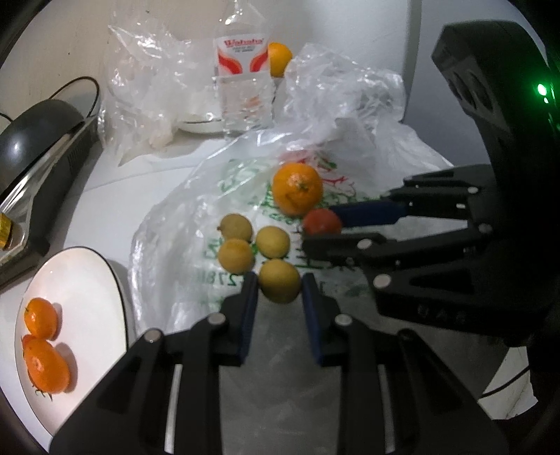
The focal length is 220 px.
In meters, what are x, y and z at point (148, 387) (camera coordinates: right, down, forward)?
(-0.038, 0.047, 0.041)

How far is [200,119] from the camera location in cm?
27.1

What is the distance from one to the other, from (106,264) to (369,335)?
0.166 m

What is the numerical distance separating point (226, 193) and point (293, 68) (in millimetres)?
146

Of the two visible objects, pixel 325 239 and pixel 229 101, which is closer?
pixel 325 239

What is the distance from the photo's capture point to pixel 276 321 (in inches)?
5.12

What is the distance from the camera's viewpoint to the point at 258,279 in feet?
0.383

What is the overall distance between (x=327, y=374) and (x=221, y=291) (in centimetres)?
9.1

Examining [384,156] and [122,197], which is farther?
[122,197]

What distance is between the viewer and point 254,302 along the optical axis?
0.100m

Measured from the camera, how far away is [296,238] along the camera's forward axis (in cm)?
17.6

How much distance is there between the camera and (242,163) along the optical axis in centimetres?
18.8

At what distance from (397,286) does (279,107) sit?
204mm

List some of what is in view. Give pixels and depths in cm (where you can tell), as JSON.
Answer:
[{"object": "white plate", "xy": [81, 280]}, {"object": "small yellow fruit", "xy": [280, 291], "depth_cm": 11.2}, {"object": "printed plastic bag", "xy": [182, 228], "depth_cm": 15.2}]

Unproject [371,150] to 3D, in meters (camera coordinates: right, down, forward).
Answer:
(0.095, -0.077, 0.194)

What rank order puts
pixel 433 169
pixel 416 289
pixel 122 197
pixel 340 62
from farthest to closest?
pixel 122 197 > pixel 433 169 > pixel 340 62 > pixel 416 289

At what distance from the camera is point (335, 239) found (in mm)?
117

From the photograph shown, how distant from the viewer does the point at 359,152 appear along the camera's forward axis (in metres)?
0.191
